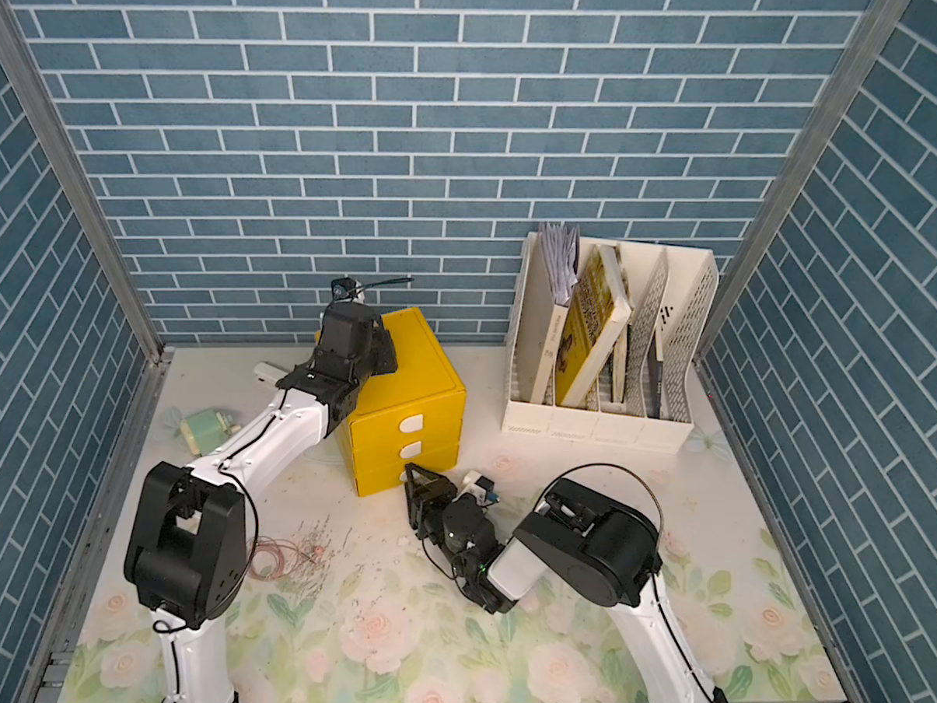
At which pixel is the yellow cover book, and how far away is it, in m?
(597, 310), 0.979 m
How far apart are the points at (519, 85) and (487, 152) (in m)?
0.109
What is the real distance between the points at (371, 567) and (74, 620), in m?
0.465
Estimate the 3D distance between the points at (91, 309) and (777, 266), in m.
1.242
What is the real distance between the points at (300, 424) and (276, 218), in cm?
56.1
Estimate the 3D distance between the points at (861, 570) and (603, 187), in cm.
71.1
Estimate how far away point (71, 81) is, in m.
0.857
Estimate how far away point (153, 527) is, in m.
0.510
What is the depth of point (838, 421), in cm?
87.9
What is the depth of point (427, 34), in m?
0.801
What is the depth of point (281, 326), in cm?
124.2
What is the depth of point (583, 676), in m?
0.821
